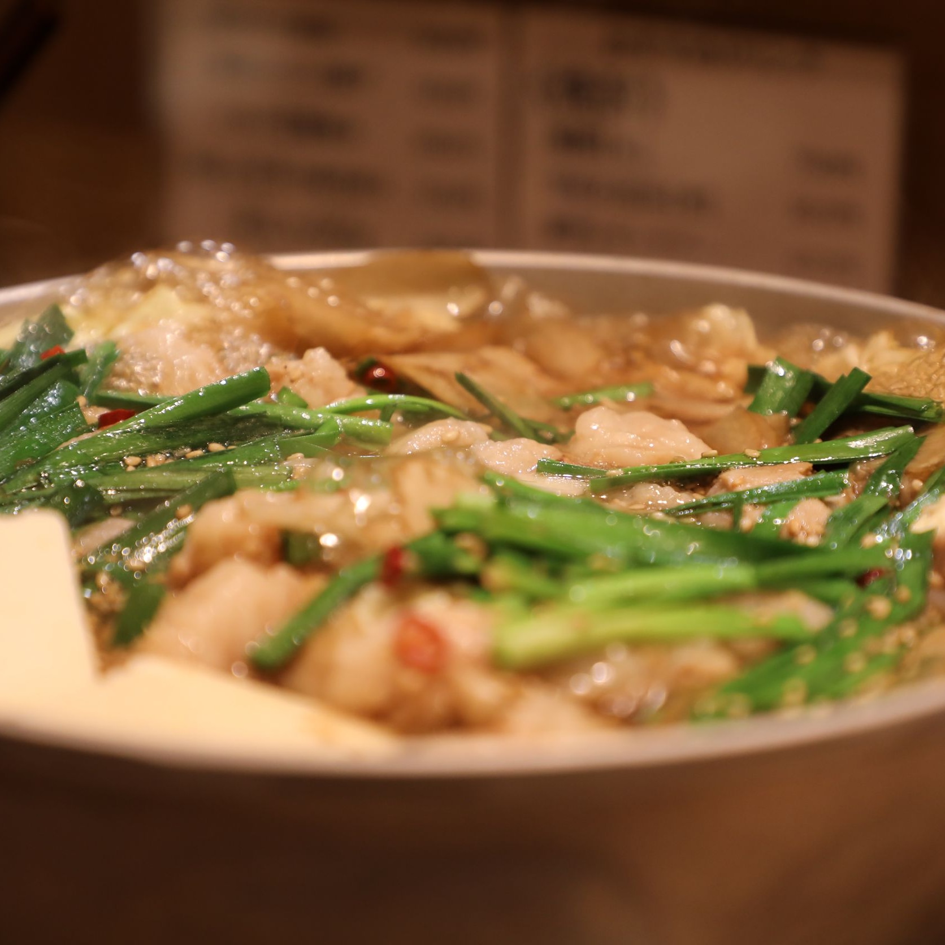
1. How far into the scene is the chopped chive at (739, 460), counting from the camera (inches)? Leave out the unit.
10.2
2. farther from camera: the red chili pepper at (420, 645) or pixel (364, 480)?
pixel (364, 480)
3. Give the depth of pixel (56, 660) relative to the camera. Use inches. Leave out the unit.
7.7
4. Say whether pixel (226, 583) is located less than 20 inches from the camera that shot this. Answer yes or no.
Yes.
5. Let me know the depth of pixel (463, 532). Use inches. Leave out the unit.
8.2
